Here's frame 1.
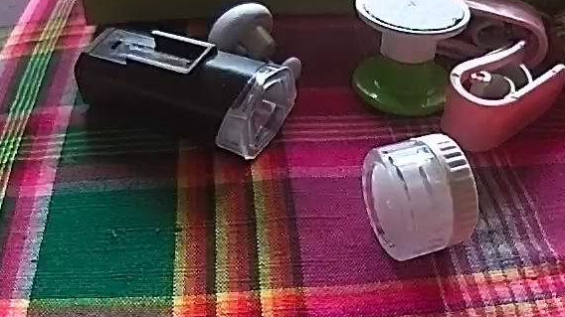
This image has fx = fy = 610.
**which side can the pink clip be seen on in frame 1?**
right

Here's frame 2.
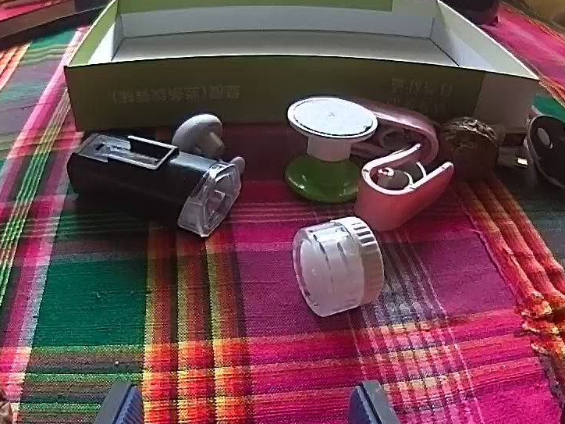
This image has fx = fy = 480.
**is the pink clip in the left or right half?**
right

